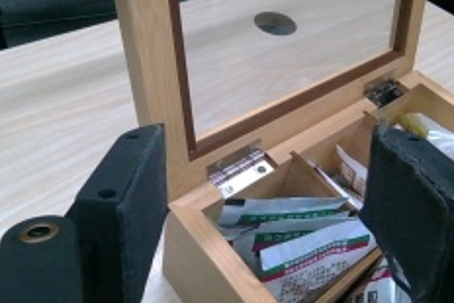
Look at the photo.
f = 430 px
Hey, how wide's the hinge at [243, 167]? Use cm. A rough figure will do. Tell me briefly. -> I'd put it at 2cm.
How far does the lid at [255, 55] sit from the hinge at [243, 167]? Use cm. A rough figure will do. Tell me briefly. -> 6cm
